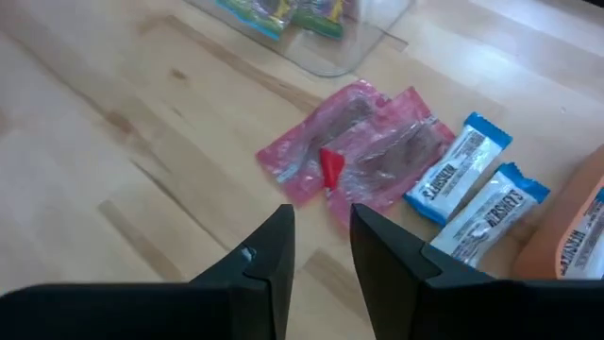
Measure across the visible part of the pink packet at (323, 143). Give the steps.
Actual size ≈ 11.1 cm
Opposite edges: (276, 181), (383, 95)
Size in the image = sqrt((383 - 276)^2 + (181 - 95)^2) = 137 px
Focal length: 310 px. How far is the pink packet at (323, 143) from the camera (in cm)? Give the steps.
Distance from the camera = focal length * actual size / size in the image = 310 * 11.1 / 137 = 25.1 cm
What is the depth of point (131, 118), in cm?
27.0
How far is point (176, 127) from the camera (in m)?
0.26
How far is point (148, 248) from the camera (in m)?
0.22
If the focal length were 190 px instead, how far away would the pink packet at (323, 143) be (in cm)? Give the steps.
Distance from the camera = focal length * actual size / size in the image = 190 * 11.1 / 137 = 15.4 cm
